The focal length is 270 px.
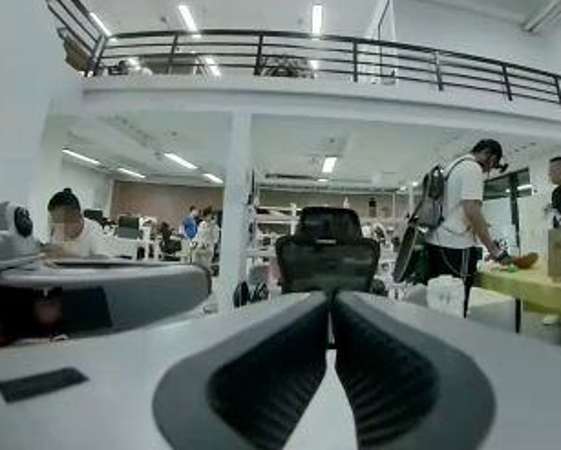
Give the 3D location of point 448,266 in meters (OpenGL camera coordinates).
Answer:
(1.097, -0.319, -1.658)

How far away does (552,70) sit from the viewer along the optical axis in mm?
3044

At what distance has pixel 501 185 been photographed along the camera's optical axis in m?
5.09

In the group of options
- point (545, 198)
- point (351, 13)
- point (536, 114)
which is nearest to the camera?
point (536, 114)

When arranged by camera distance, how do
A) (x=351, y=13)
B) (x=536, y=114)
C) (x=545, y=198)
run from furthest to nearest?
1. (x=351, y=13)
2. (x=545, y=198)
3. (x=536, y=114)

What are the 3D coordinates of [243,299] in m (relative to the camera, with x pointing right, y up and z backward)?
(-0.404, -0.813, -3.121)

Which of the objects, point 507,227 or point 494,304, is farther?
point 507,227

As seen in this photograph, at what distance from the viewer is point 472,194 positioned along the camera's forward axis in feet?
5.03

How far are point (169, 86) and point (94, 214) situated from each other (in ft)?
18.03

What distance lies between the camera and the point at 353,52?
334.4 cm

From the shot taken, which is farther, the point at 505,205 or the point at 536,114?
the point at 505,205

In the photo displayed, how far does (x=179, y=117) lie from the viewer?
3.75 metres

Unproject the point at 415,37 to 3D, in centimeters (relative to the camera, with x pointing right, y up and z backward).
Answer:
(210.4, 293.3, -335.9)

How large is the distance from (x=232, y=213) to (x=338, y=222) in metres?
2.07

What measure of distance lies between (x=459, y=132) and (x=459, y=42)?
1.74 m

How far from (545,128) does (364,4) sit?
13.594 ft

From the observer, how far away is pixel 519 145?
3483 millimetres

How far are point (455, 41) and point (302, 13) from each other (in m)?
3.24

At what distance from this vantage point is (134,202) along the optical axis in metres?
7.73

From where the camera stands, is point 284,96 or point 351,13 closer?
point 284,96

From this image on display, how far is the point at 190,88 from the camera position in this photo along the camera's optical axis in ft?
10.72

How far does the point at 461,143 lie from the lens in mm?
3651

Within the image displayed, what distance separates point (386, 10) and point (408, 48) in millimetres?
1455
